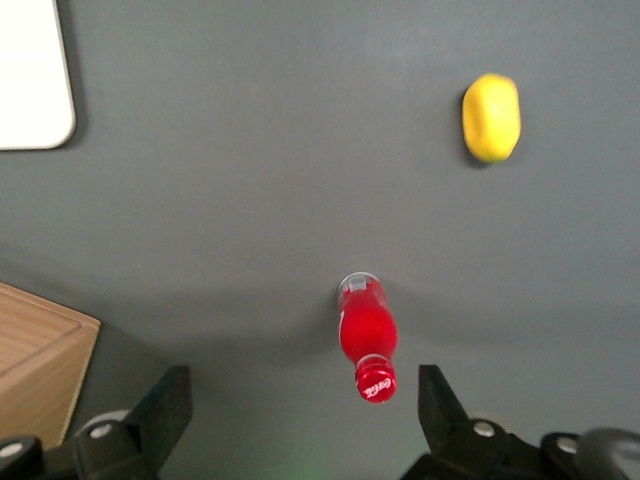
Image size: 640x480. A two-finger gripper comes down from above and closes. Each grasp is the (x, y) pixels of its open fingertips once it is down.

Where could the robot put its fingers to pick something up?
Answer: [[327, 344], [419, 365]]

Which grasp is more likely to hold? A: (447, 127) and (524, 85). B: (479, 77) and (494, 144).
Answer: A

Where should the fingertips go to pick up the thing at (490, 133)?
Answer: [[482, 166], [487, 73]]

